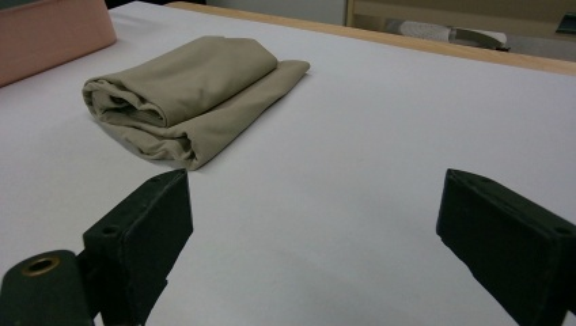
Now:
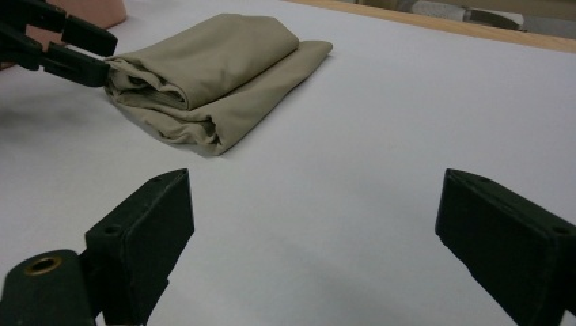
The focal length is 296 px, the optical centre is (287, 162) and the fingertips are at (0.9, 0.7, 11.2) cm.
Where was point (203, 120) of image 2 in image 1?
[179, 136]
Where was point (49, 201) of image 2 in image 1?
[27, 216]
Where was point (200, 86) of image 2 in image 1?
[178, 104]
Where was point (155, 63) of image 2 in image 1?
[136, 83]
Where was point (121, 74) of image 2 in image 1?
[103, 93]
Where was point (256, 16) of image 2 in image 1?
[237, 38]
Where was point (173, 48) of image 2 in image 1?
[154, 69]
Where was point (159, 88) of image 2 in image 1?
[139, 107]
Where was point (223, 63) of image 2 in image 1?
[202, 82]
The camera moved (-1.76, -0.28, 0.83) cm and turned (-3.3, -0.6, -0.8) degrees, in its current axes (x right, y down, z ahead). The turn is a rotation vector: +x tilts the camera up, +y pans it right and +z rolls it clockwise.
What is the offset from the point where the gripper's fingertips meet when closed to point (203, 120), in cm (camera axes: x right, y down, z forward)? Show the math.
Match in image 1: (179, 136)
Lens distortion: small
With the camera's turn undone = (179, 136) rotated by (3.3, 0.6, 0.8) degrees = (182, 117)
Shift in x = 182 − 203 = -21 px
Pixels from centre = 182 − 287 = -105 px
Depth = (focal length × move right − pixels from centre × move ahead) ÷ shift = (296 × (-1.76) − (-105) × 0.83) ÷ (-21) = (-520.96 − (-87.15)) ÷ (-21) = -433.81 ÷ (-21) = 20.7 cm
Right of the camera = (x − centre x) × depth ÷ focal length = (203 − 287) × 20.7 ÷ 296 = -5.9 cm
Down from the camera = (y − centre y) × depth ÷ focal length = (120 − 162) × 20.7 ÷ 296 = -2.9 cm
From the fingertips = (right, down, depth) − fingertips = (-5.9, -2.9, 20.7) − (0.9, 0.7, 11.2) = (-6.8, -3.6, 9.5) cm
Between the fingers? no
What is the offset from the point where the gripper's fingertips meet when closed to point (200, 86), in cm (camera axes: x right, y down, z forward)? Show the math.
Match in image 1: (178, 104)
Lens distortion: small
With the camera's turn undone = (178, 104) rotated by (3.3, 0.6, 0.8) degrees = (181, 85)
Shift in x = 181 − 200 = -19 px
Pixels from centre = 181 − 287 = -106 px
Depth = (focal length × move right − pixels from centre × move ahead) ÷ shift = (296 × (-1.76) − (-106) × 0.83) ÷ (-19) = (-520.96 − (-87.98)) ÷ (-19) = -432.98 ÷ (-19) = 22.8 cm
Right of the camera = (x − centre x) × depth ÷ focal length = (200 − 287) × 22.8 ÷ 296 = -6.7 cm
Down from the camera = (y − centre y) × depth ÷ focal length = (86 − 162) × 22.8 ÷ 296 = -5.9 cm
From the fingertips = (right, down, depth) − fingertips = (-6.7, -5.9, 22.8) − (0.9, 0.7, 11.2) = (-7.6, -6.6, 11.6) cm
Between the fingers? no
